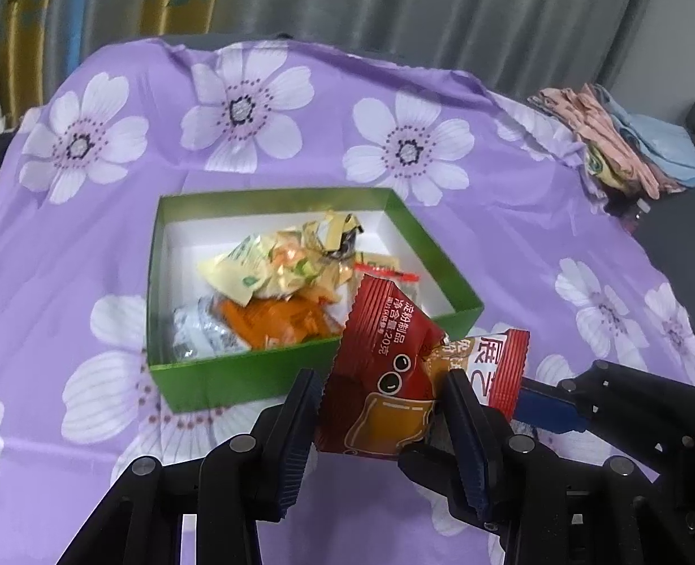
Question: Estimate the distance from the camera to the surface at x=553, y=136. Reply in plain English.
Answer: It's roughly 23.0 inches from the lens.

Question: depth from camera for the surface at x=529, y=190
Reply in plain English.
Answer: Around 22.9 inches.

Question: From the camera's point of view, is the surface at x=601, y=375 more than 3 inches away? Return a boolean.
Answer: true

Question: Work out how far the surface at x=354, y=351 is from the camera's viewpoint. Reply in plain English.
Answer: Maybe 4.1 inches.

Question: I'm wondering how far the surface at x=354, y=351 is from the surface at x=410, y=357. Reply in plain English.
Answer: Somewhere around 0.7 inches.

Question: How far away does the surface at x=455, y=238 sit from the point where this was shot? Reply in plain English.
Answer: About 18.7 inches.

